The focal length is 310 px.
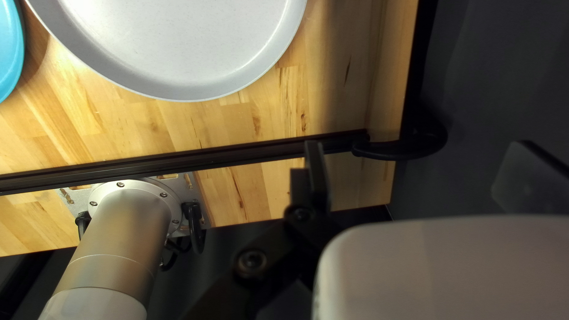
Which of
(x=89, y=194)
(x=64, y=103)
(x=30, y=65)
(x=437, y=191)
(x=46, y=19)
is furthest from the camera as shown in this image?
(x=437, y=191)

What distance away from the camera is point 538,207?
0.121 meters

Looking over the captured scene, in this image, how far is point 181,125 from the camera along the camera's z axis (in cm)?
38.7

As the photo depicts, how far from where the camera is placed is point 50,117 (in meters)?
0.365

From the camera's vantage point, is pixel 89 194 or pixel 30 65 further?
pixel 89 194

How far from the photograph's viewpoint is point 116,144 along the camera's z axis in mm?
395

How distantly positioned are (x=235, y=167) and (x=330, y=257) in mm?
369

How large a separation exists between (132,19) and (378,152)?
0.993 ft

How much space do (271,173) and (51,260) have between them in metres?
0.689

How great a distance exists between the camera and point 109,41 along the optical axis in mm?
318

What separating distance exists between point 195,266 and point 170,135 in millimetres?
359

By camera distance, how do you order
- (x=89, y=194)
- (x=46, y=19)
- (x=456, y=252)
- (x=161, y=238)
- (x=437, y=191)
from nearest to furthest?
(x=456, y=252), (x=46, y=19), (x=161, y=238), (x=89, y=194), (x=437, y=191)

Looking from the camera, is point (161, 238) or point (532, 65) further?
point (161, 238)

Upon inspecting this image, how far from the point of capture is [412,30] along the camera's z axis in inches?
13.27

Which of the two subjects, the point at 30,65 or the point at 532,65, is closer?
the point at 532,65

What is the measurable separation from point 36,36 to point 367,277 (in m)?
0.387

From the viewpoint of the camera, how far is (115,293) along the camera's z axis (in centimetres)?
31.4

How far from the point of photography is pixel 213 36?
0.325m

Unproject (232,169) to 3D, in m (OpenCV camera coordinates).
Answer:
(-0.068, 0.015, 0.437)

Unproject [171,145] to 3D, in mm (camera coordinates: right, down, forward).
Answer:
(-140, -16, 402)

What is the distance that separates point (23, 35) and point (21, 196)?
0.240 m

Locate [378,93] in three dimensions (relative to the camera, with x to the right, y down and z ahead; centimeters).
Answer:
(11.8, -7.9, 38.2)

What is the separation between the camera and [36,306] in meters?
0.683
